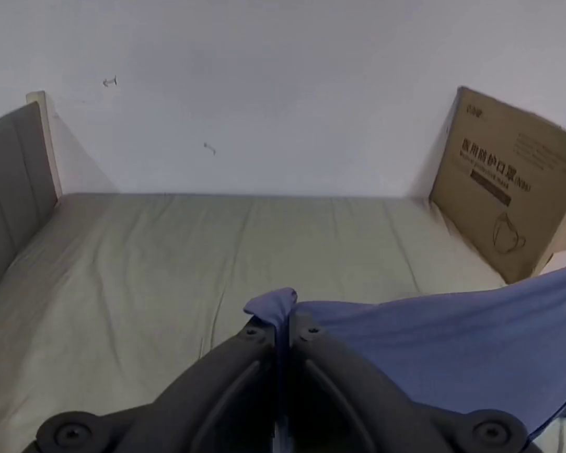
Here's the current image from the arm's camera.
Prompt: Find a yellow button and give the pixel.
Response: No yellow button in view, so I can't say.

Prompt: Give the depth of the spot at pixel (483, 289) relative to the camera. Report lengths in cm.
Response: 74.4 cm.

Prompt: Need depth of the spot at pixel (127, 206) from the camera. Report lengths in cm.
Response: 90.2 cm.

